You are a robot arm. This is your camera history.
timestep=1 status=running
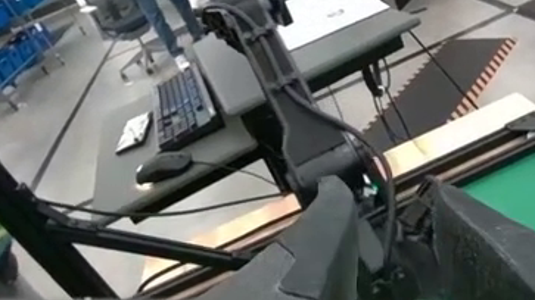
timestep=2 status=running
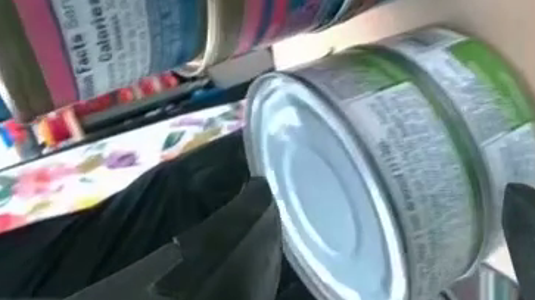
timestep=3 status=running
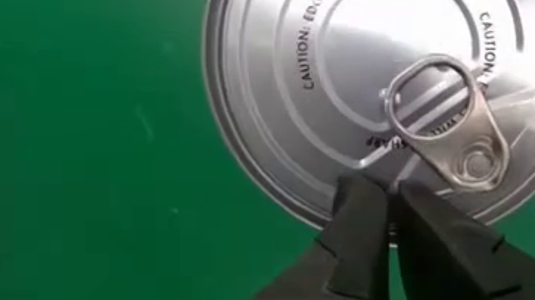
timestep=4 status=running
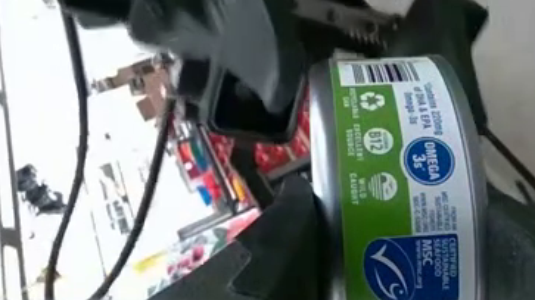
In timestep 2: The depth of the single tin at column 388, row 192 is 0.12 metres.
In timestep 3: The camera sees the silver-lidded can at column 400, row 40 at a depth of 0.10 metres.
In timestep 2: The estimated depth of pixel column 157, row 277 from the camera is 0.07 metres.
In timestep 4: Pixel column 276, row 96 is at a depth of 0.13 metres.
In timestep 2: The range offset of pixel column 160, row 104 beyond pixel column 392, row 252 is 3.43 metres.
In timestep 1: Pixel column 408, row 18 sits 1.05 metres from the camera.
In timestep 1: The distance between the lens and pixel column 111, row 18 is 4.93 metres.
